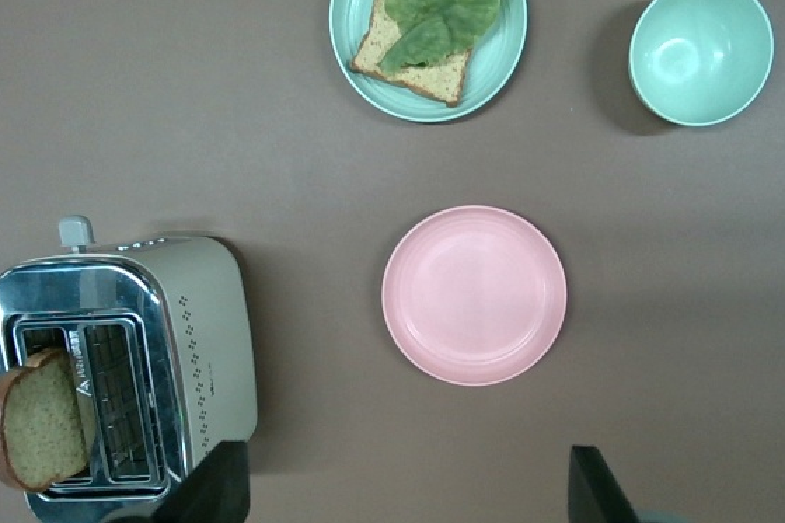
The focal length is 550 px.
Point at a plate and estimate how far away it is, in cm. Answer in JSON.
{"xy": [498, 52], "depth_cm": 55.9}
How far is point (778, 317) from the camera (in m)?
0.605
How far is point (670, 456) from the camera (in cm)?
63.5
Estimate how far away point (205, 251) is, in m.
0.555
